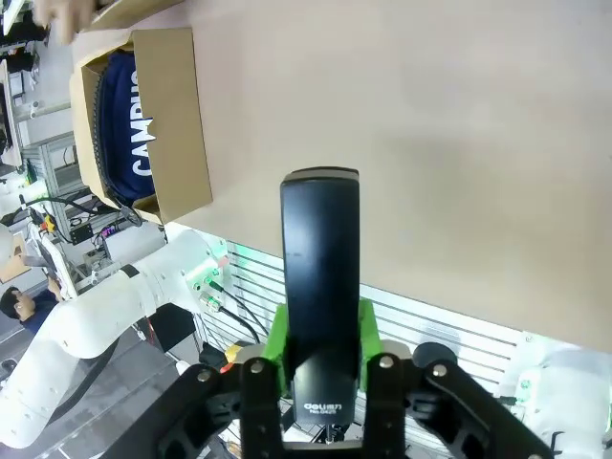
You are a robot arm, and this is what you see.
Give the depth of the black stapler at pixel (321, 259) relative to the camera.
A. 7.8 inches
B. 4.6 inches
B. 4.6 inches
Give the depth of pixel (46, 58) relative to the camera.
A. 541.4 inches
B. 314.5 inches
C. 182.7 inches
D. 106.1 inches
D. 106.1 inches
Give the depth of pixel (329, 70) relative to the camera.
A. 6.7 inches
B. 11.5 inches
B. 11.5 inches
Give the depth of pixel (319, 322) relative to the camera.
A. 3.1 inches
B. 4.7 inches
B. 4.7 inches
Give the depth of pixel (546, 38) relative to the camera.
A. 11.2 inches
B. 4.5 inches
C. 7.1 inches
C. 7.1 inches
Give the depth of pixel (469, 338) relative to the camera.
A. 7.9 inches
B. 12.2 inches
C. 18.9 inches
C. 18.9 inches
